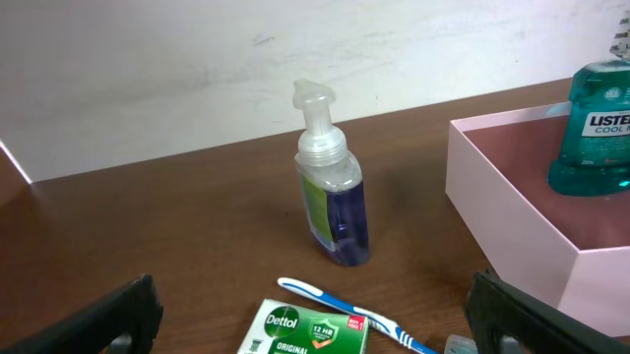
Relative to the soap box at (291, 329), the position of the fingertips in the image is higher.
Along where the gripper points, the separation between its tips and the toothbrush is 15.1 centimeters.
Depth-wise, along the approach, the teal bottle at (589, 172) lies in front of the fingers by 22.2 centimeters.
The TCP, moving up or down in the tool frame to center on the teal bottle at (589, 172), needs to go 6.5 centimeters down.
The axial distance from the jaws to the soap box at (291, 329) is 9.1 centimeters.
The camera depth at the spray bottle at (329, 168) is 26.0 centimeters.
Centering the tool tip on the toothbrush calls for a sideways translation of 2.0 centimeters to the left.
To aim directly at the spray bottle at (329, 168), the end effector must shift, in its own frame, down.
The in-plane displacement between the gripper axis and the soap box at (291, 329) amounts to 1.7 centimeters to the left and 13.2 centimeters down.
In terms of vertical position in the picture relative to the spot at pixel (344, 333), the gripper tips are further up.
